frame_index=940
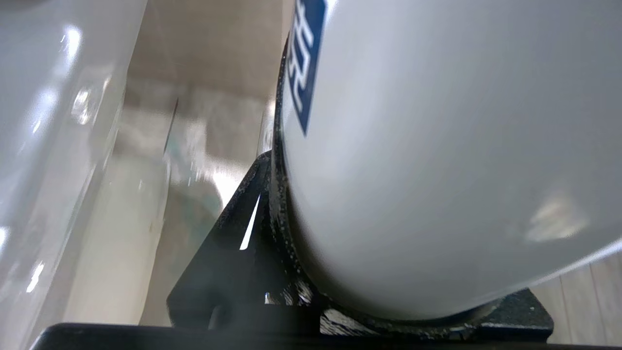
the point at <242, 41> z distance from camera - 47.9 cm
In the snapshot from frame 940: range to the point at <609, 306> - 67.3 cm
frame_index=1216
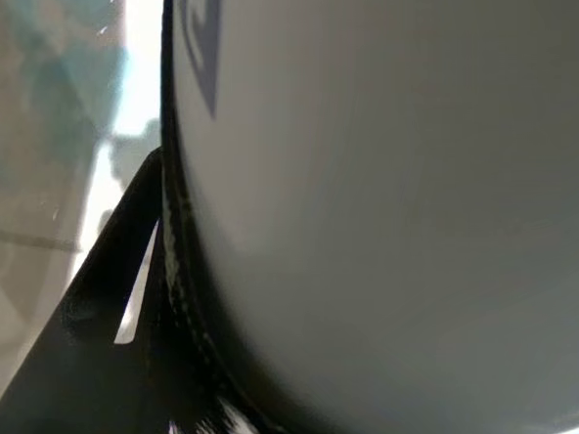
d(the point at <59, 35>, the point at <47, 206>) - 11.1 cm
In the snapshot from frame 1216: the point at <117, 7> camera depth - 40.3 cm
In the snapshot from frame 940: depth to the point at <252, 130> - 62.4 cm
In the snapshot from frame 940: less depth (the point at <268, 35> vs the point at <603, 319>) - The point at <268, 35>
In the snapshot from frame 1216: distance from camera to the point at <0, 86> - 38.1 cm
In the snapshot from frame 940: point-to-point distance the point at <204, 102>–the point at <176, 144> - 10.1 cm
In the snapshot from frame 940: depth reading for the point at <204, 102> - 61.7 cm
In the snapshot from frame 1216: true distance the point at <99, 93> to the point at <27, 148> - 5.8 cm
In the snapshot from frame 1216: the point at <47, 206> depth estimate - 39.4 cm
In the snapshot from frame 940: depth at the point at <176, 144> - 58.0 cm
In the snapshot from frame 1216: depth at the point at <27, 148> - 38.8 cm
